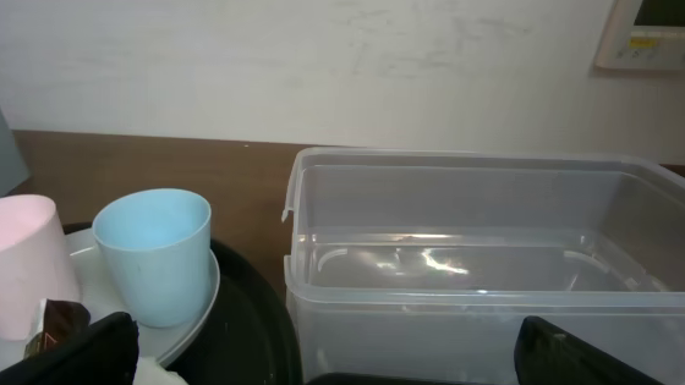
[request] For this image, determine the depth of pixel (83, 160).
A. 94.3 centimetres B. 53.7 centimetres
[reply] B
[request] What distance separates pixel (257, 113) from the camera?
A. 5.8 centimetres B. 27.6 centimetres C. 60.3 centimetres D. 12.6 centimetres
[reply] C
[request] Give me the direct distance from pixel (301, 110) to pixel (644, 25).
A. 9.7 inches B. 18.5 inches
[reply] B
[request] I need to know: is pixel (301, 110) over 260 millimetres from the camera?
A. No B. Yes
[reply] B
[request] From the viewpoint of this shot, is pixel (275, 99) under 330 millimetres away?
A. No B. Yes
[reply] A
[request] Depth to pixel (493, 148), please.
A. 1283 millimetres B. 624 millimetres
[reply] B
